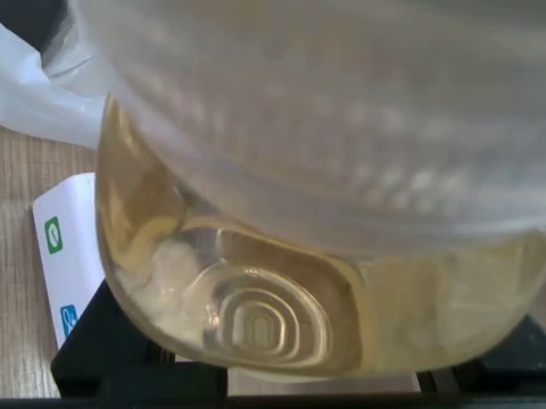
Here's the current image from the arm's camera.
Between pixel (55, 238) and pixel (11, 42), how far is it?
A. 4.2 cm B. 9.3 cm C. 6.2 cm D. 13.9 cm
B
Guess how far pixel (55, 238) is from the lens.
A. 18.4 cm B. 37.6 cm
A
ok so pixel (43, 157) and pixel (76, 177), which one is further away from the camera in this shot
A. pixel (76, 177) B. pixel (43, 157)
B
